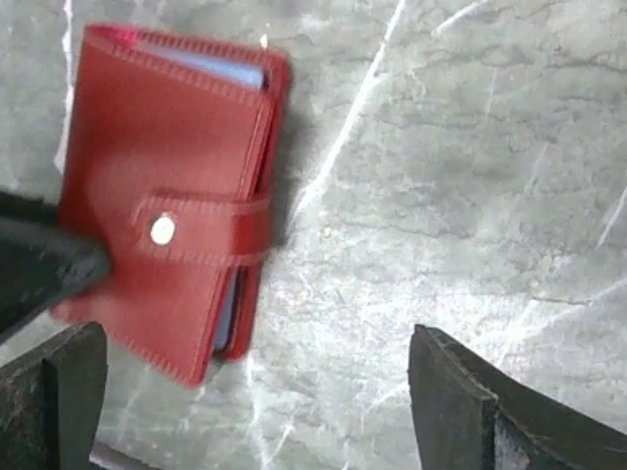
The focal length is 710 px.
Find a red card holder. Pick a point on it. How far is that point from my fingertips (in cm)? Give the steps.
Where the fingertips would meet: pixel (255, 346), depth: about 14.9 cm
Red card holder: pixel (172, 123), depth: about 21.7 cm
Ahead = object depth - fingertip depth = 21.7 - 14.9 = 6.8 cm
Right of the fingertips: about -2.8 cm
Down from the fingertips: about -6.0 cm
Distance = sqrt(ahead^2 + right^2 + down^2) = sqrt(6.8^2 + (-2.8)^2 + (-6.0)^2) = 9.5 cm
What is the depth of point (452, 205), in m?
0.198
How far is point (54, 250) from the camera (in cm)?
22.8
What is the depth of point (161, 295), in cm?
23.6
